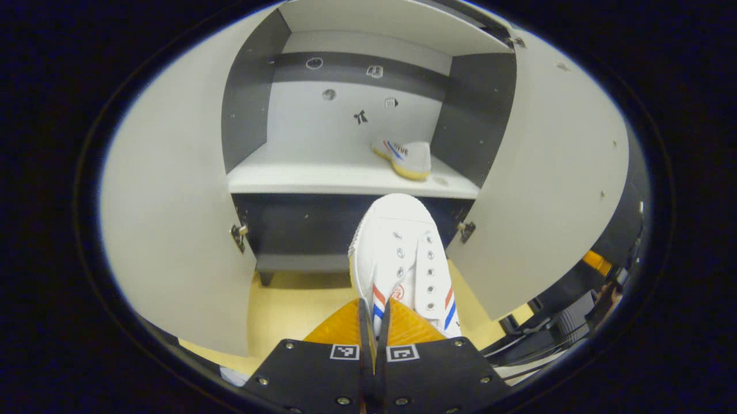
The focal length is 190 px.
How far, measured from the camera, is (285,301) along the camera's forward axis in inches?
9.72

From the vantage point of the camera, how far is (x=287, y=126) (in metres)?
0.327

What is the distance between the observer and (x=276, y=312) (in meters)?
0.225

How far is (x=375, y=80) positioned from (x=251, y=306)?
540 millimetres

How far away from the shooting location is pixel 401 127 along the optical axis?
1.245ft

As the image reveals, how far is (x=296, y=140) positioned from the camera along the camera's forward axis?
35.2 cm

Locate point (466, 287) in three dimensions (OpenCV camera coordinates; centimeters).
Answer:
(20.2, 18.6, 31.1)

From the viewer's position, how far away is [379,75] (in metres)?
0.286

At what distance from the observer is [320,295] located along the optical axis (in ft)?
0.889

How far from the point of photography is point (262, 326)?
0.640ft

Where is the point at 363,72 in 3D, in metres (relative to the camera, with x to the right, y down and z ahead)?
(-0.011, -0.318, 0.278)

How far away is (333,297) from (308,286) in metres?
0.049

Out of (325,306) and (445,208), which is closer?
(325,306)

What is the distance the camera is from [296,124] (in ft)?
1.082

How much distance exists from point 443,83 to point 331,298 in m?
0.560

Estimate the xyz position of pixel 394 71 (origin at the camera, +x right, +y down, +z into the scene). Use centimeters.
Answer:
(5.4, -33.4, 28.2)

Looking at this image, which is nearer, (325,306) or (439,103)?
(325,306)

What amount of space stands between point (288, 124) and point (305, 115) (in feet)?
0.141

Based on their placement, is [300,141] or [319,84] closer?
[319,84]

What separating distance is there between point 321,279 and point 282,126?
357mm

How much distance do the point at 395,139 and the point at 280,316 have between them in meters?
0.462
